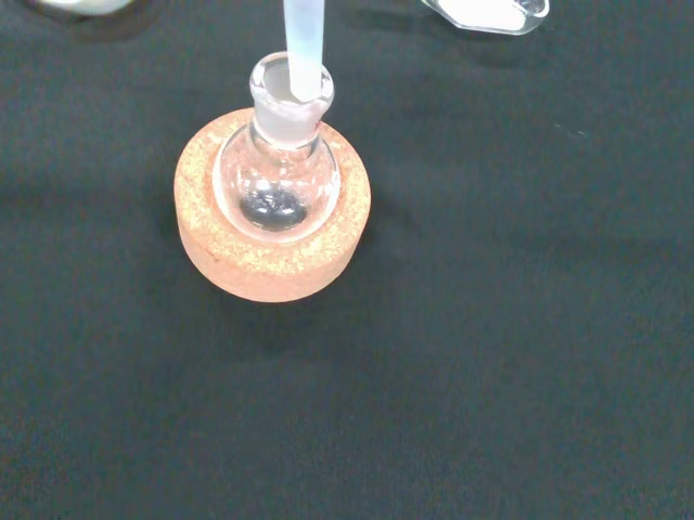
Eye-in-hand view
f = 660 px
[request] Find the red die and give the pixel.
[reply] Red die not visible.
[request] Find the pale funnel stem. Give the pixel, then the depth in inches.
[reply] (303, 44), 7.5 in
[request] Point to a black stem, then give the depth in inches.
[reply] Can't see any black stem.
